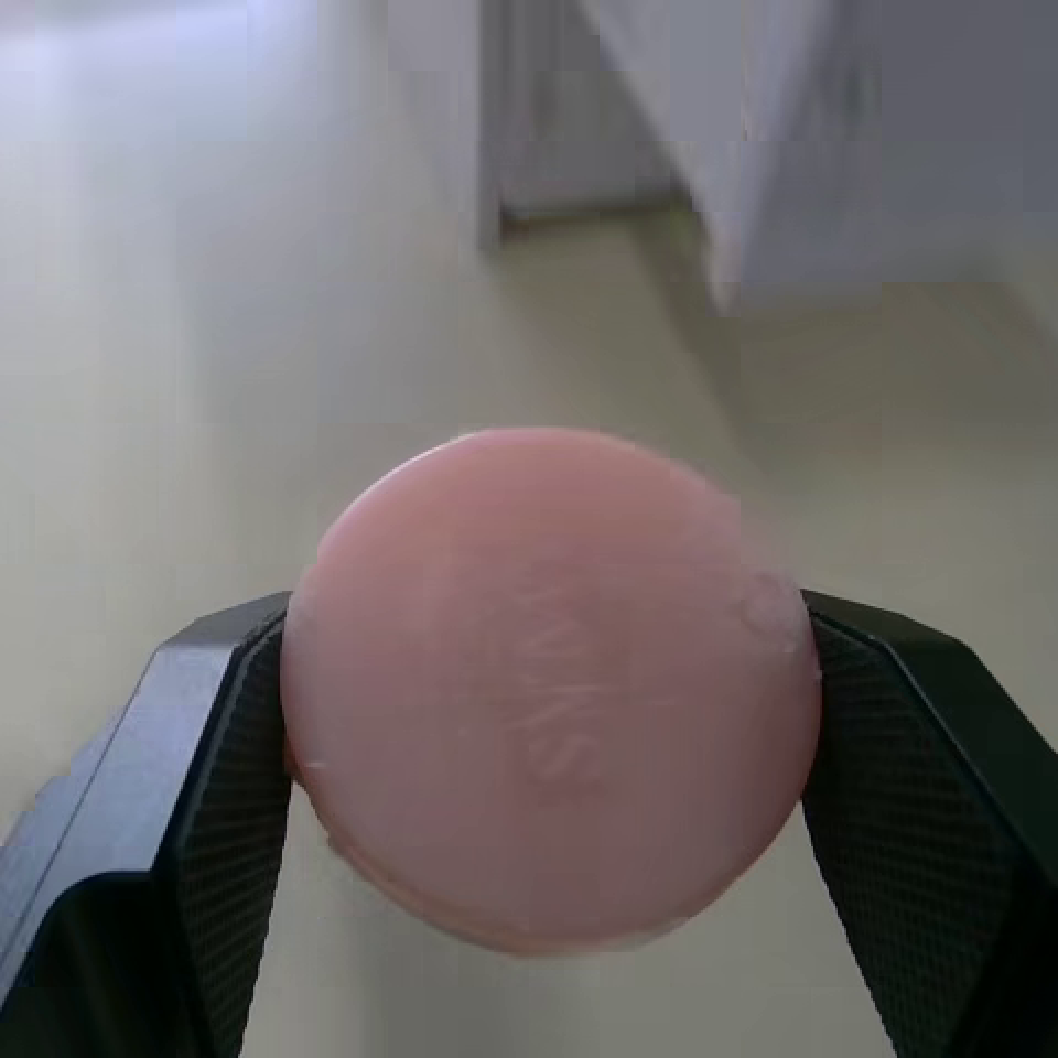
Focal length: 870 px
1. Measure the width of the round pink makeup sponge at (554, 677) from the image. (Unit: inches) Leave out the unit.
2.1
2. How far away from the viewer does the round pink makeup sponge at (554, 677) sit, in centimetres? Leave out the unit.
8.3
